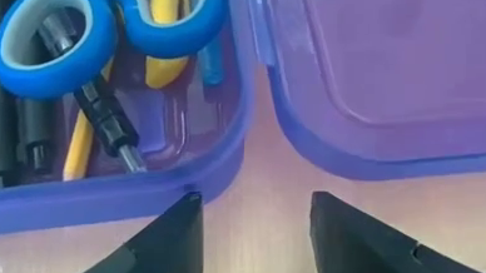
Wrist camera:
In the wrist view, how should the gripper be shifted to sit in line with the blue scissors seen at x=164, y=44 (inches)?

1.1 inches left / 1.6 inches up

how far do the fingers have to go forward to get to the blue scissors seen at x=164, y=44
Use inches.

Around 1.1 inches

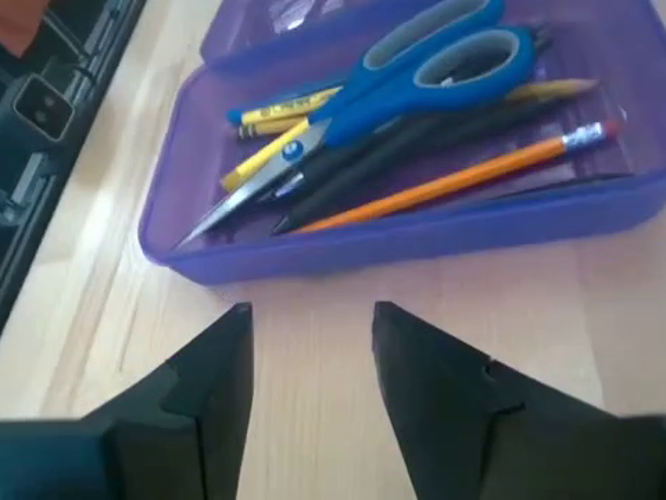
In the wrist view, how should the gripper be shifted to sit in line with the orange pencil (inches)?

4.4 inches right / 1.4 inches up

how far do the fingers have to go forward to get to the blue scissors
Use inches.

Around 4.5 inches

